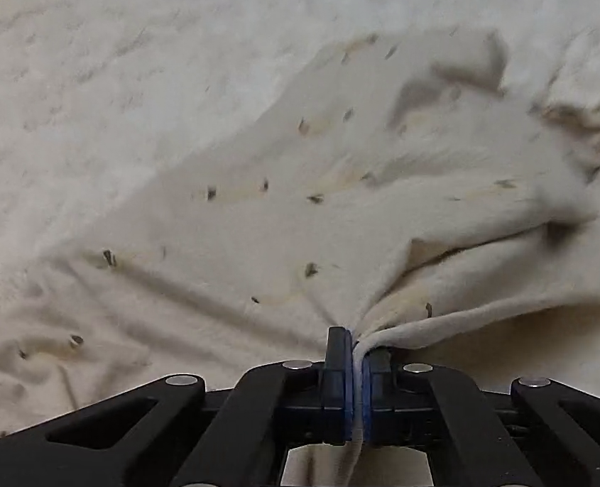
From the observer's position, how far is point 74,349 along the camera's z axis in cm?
22.2

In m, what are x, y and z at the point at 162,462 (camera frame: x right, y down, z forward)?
(-0.023, 0.035, 0.079)

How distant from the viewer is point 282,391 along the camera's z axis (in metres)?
0.100

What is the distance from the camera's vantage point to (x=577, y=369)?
0.646 feet

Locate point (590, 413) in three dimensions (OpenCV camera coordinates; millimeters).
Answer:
(50, 31, 81)

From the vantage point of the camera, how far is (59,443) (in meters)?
0.079

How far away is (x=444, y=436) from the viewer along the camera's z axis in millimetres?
82

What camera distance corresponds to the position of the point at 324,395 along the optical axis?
0.105 metres

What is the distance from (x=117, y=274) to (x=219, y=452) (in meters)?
0.188

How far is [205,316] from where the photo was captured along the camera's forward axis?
0.741ft

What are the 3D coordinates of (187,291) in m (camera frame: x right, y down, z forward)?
(-0.049, 0.021, 0.229)

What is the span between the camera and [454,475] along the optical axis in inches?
2.85

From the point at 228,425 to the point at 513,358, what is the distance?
0.157 metres

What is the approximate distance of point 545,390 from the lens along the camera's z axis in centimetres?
9.1
